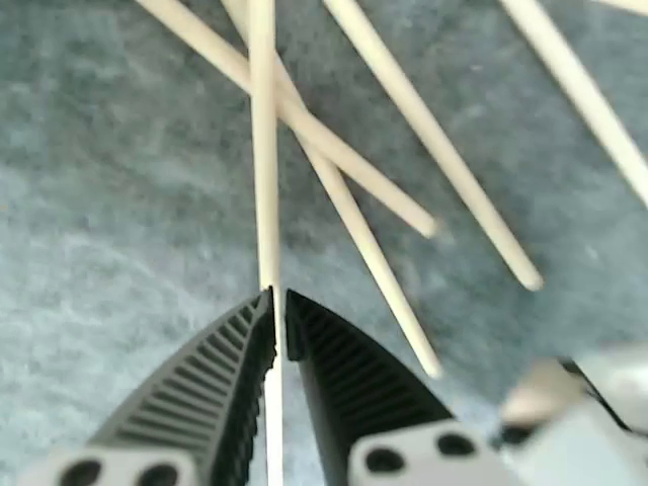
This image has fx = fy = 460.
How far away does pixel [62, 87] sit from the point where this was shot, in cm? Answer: 10.5 centimeters
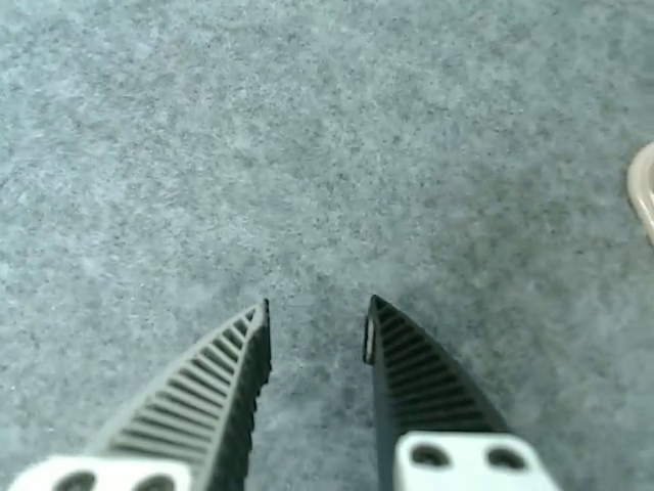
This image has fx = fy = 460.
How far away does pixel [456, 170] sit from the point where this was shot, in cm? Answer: 15.2 centimeters
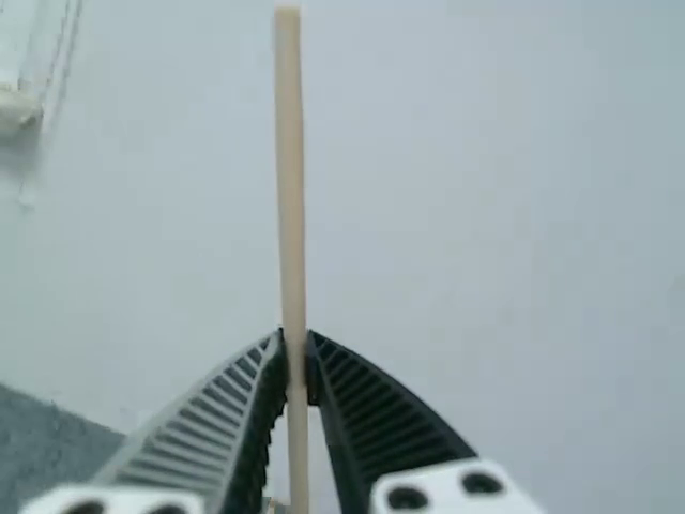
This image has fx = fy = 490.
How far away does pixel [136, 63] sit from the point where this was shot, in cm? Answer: 35.9 centimeters
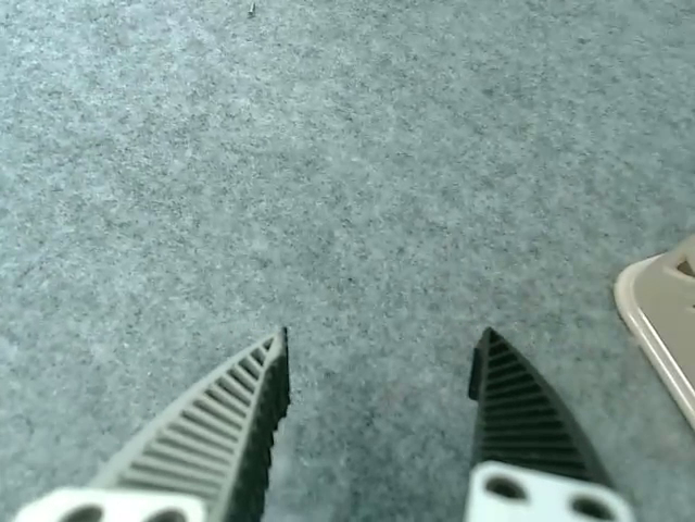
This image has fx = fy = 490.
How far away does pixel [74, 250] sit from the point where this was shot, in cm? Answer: 15.7 centimeters
